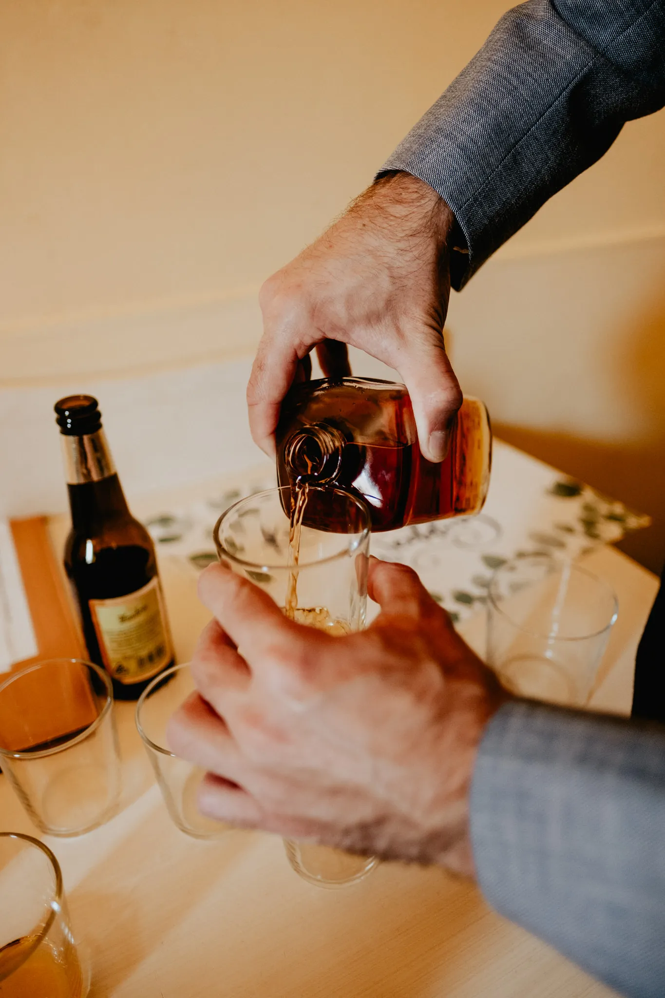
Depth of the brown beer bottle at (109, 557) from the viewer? 54.8 centimeters
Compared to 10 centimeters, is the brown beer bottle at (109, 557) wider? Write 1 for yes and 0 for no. 0
